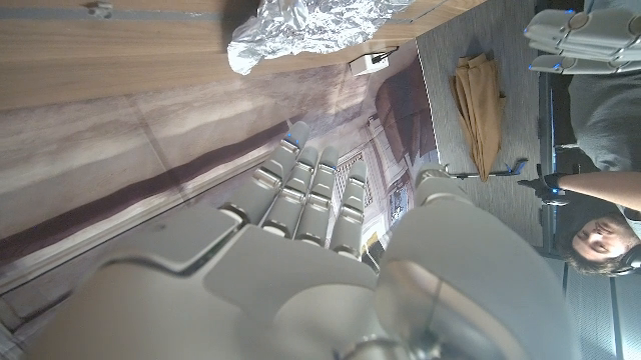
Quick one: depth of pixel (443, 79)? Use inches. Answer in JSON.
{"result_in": 68.4}
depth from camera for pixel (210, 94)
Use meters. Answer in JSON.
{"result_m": 0.520}
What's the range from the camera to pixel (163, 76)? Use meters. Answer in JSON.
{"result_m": 0.406}
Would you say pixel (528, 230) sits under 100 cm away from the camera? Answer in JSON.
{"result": false}
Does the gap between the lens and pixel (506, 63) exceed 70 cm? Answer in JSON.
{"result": true}
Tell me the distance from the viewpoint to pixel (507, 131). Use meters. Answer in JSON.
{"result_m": 1.643}
